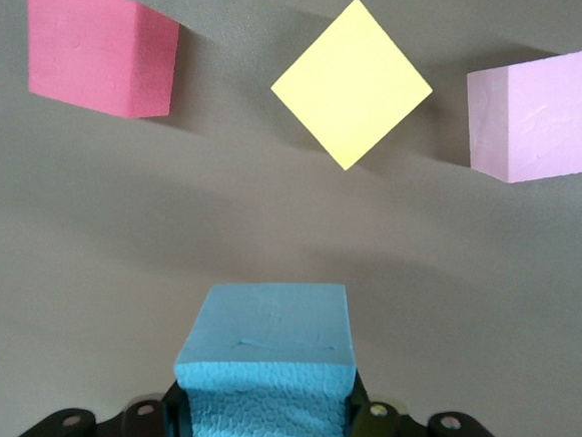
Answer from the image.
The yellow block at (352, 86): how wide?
0.060 meters

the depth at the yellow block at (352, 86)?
0.201 meters

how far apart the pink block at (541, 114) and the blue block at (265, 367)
0.193 meters

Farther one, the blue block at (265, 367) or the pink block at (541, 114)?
the pink block

